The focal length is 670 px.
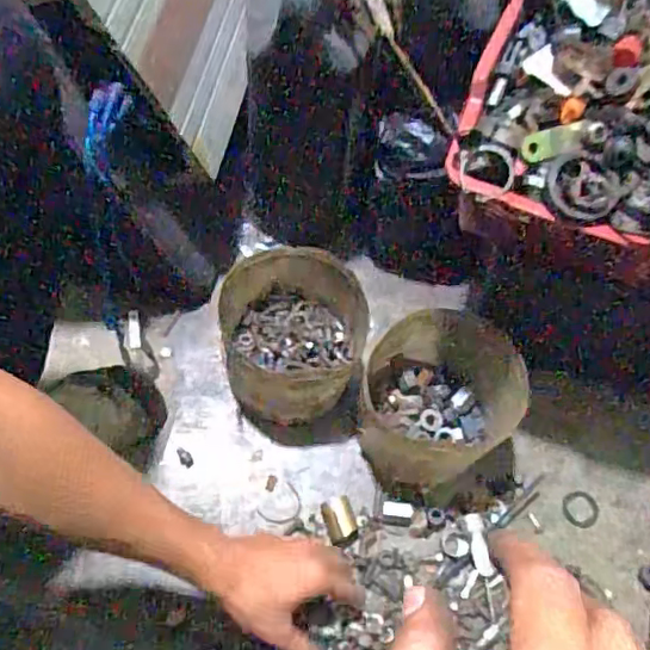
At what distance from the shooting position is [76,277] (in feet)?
2.335

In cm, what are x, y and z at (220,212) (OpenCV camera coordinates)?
(-11.5, -11.9, 71.2)

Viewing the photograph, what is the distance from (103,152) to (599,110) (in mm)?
425

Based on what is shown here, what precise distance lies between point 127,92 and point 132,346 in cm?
28.4

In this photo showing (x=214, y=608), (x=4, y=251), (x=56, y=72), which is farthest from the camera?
(x=4, y=251)

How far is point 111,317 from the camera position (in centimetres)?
73.8

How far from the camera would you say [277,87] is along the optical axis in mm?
647

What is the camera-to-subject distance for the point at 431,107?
63.5 cm

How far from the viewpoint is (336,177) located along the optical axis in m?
0.692

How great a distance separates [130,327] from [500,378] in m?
0.404

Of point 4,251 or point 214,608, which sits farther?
point 4,251

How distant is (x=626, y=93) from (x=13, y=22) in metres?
0.461

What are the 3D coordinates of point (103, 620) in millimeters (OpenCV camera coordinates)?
(-203, 267, 586)

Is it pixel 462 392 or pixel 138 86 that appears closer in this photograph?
pixel 138 86

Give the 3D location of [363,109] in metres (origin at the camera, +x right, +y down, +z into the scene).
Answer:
(0.034, -0.206, 0.647)

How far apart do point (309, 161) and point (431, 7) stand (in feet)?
0.596

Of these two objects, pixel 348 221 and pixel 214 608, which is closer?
pixel 214 608

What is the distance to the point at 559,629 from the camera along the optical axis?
0.164m

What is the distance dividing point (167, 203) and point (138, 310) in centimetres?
13.5

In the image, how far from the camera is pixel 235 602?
0.498 m

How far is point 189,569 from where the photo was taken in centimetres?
46.8

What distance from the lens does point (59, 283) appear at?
2.338 feet

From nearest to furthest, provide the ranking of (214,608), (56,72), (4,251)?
(56,72), (214,608), (4,251)
